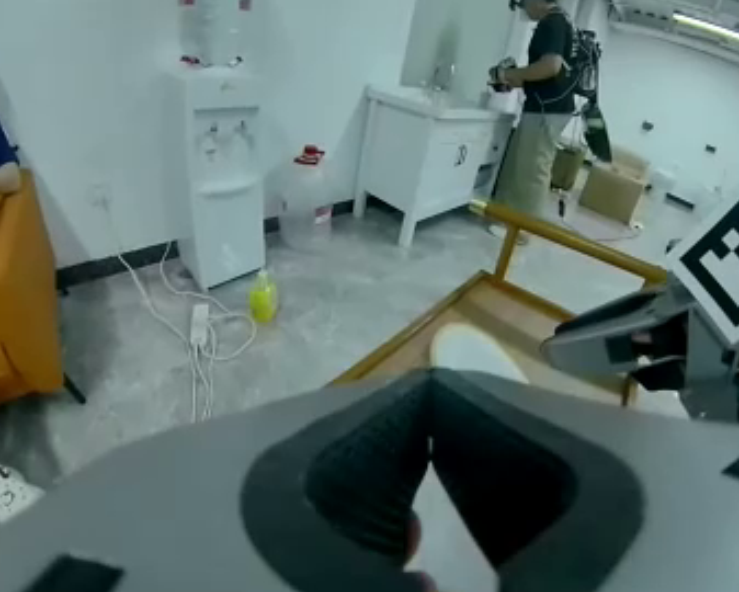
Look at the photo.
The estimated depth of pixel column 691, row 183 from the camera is 3.30 metres.
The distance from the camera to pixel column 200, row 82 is 0.86 metres.
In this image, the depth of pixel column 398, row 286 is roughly 1.59 metres.
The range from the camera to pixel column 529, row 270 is 1.83 metres.
